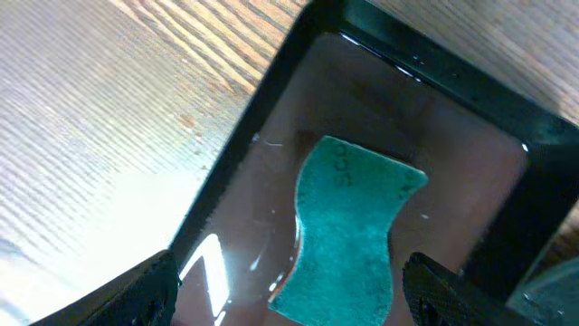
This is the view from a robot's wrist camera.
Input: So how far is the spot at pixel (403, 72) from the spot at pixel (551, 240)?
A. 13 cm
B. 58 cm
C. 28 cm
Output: A
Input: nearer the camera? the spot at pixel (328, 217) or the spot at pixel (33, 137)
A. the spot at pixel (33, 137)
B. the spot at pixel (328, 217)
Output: B
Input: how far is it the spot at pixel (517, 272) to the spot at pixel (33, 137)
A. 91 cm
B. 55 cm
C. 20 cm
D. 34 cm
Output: D
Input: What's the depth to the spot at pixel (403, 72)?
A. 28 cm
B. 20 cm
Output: B
